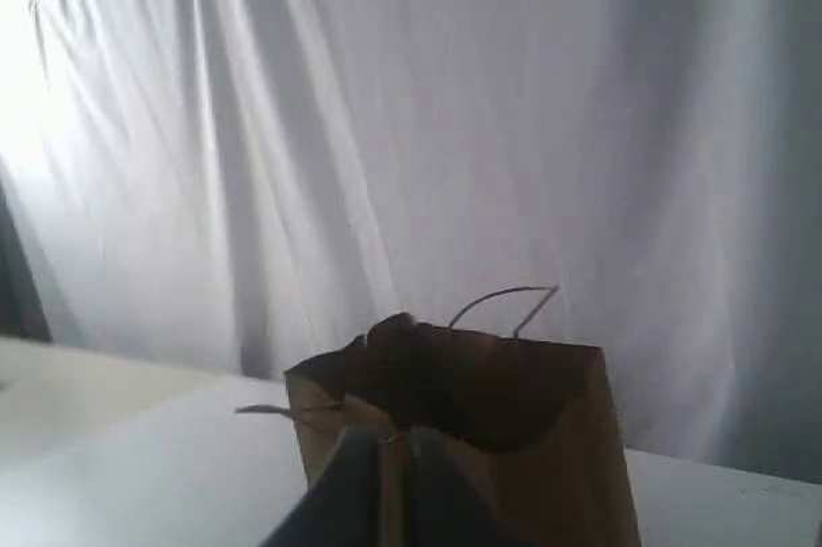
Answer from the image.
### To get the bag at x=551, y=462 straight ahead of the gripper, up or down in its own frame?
down

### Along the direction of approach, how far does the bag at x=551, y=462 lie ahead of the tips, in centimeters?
approx. 20.0 cm

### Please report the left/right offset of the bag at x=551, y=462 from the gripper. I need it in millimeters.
91 mm to the right

